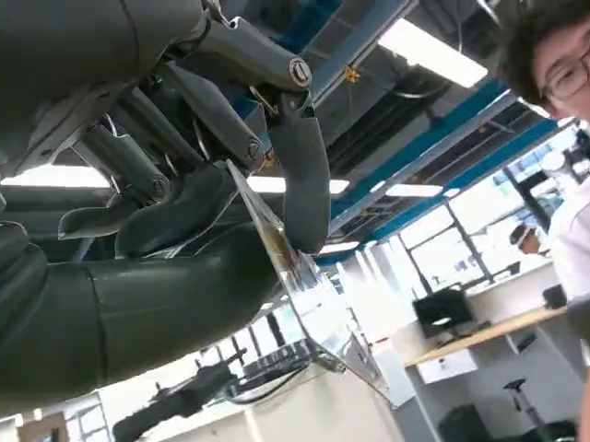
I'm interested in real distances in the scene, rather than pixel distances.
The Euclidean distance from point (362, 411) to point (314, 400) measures 8 centimeters.
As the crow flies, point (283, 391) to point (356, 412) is 11 centimeters.
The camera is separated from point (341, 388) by 50 centimeters.
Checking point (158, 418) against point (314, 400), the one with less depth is point (314, 400).
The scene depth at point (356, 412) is 49 centimeters.
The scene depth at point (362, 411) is 50 centimeters.
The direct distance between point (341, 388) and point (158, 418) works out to 31 centimeters.
